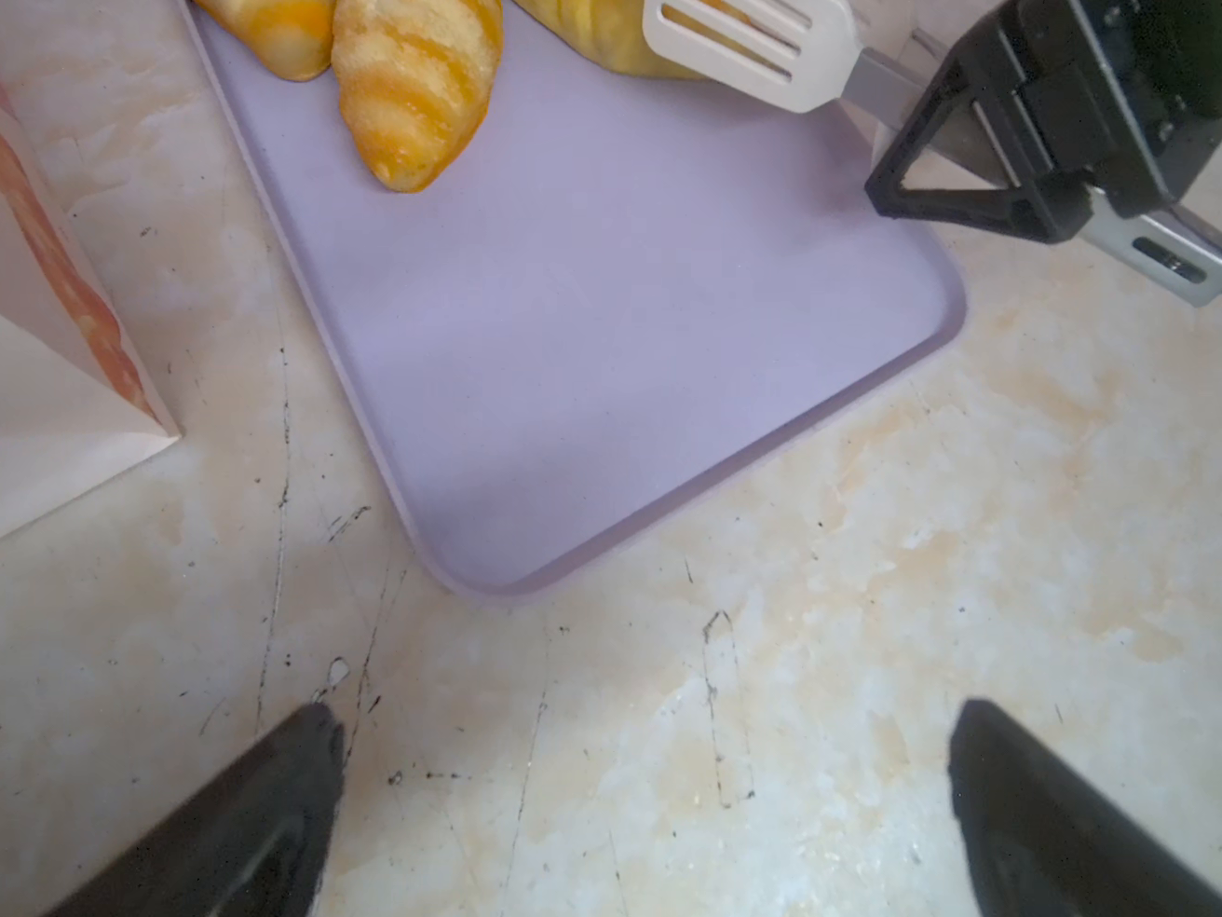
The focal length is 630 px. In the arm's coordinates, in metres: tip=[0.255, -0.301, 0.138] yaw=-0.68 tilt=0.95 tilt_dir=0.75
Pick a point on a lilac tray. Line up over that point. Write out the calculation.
Lilac tray: at (609, 316)
Where the gripper would land: (562, 734)
Error right in the image ≈ 0.011 m
Error up in the image ≈ 0.145 m
Image right, in the arm's axes = (cos(yaw), sin(yaw)) = (cos(-0.68), sin(-0.68)) = (0.778, -0.629)
Image up, in the arm's axes = (-sin(yaw), cos(yaw)) = (0.629, 0.778)
Move = error right × image right + error up × image up = 0.011 × (0.778, -0.629) + 0.145 × (0.629, 0.778) = (0.100, 0.106) m
New position = tip + move = (0.255, -0.301) + (0.100, 0.106) = (0.355, -0.195) m
Distance to move = √(0.100² + 0.106²) = 0.146 m
Lined up before the move (within 0.02 m)? 0.146 ≥ 0.02, so no
